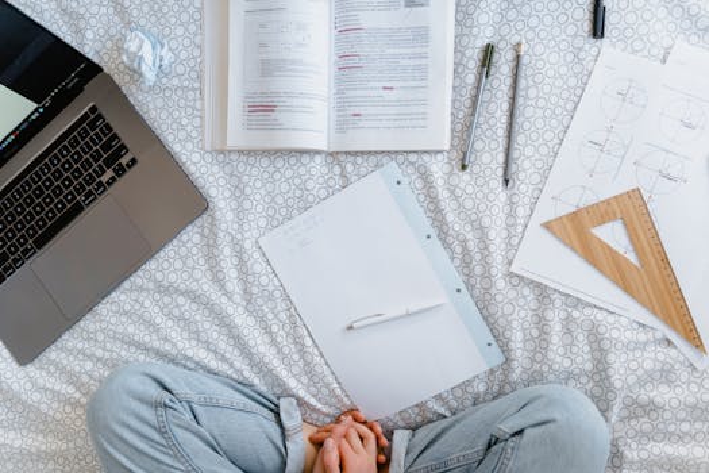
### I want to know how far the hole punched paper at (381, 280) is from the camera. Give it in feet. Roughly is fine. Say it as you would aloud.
four feet

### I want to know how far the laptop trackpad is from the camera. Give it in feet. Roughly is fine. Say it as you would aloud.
four feet

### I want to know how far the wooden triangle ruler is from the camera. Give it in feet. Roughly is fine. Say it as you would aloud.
four feet

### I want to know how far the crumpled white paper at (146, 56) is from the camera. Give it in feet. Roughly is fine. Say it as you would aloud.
four feet

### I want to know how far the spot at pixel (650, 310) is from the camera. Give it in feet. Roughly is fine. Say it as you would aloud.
four feet

